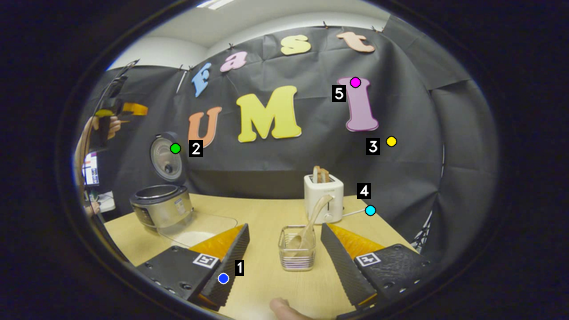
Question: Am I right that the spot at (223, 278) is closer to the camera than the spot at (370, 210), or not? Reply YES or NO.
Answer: YES

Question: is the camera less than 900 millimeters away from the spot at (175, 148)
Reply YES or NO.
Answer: YES

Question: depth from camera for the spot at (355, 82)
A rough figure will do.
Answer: 502 millimeters

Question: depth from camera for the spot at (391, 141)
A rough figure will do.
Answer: 524 millimeters

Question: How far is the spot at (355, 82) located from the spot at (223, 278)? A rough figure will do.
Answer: 814 millimeters

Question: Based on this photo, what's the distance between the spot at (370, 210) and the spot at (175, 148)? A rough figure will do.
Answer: 835 millimeters

